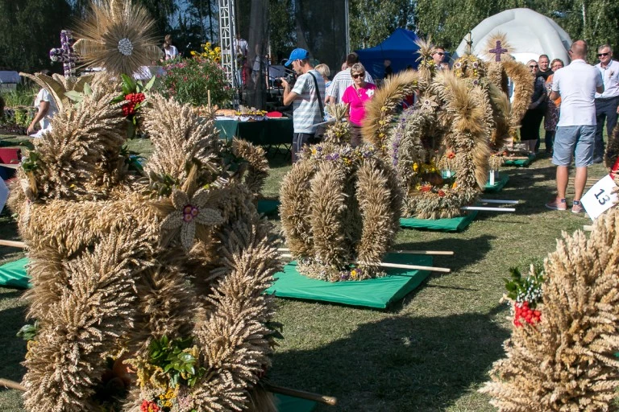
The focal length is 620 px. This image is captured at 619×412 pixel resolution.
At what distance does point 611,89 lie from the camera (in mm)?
10062

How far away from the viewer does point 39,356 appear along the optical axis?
8.81 feet

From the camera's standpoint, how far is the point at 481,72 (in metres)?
8.96

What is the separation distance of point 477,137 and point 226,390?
5.52m

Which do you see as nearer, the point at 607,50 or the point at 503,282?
the point at 503,282

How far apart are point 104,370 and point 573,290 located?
2.07 meters

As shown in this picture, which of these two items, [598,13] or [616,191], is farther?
[598,13]

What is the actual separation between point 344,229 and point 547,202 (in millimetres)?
4116

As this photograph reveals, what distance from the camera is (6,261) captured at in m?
6.31

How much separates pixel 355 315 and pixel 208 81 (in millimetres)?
8828

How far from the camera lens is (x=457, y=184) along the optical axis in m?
7.51

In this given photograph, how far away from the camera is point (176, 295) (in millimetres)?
2809

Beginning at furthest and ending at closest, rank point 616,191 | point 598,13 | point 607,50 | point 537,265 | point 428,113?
point 598,13
point 607,50
point 428,113
point 616,191
point 537,265

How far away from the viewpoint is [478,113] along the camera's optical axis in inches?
286

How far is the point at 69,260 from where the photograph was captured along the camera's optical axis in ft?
9.28

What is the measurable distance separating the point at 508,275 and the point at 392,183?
129cm

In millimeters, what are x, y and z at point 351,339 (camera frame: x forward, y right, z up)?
(4273, 292, -928)

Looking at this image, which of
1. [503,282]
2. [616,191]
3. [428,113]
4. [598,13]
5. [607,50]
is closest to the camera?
[616,191]

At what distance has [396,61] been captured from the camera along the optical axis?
20406 millimetres

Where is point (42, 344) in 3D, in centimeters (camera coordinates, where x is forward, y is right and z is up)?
(270, -117, -60)

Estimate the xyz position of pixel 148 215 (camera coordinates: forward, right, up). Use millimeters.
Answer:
(2768, -720, -41)

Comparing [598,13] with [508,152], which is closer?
[508,152]

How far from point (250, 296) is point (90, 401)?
881 millimetres
